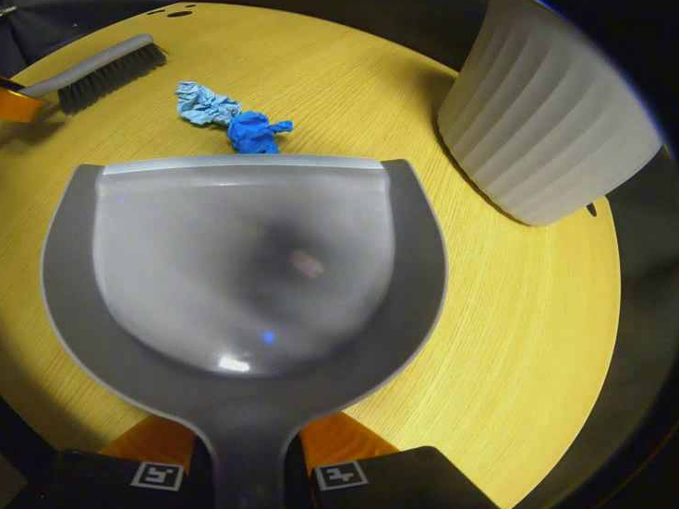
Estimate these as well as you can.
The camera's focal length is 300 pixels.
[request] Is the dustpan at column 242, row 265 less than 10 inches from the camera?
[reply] yep
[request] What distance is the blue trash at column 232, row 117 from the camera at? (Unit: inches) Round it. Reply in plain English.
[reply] The image puts the blue trash at column 232, row 117 at a depth of 8 inches.
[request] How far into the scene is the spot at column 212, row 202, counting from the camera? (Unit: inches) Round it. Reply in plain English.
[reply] The camera sees the spot at column 212, row 202 at a depth of 6 inches.
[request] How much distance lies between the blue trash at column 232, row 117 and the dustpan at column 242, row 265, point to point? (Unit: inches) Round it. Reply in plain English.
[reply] Going straight from the blue trash at column 232, row 117 to the dustpan at column 242, row 265 covers 6 inches.
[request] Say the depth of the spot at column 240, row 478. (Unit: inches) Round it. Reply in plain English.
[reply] The camera is separated from the spot at column 240, row 478 by 3 inches.
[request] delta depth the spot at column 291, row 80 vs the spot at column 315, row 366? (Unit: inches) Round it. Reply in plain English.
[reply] The spot at column 291, row 80 sits deeper in the scene than the spot at column 315, row 366, by 5 inches.
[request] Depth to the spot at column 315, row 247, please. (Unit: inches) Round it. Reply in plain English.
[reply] Looking through the camera, the spot at column 315, row 247 is about 7 inches away.
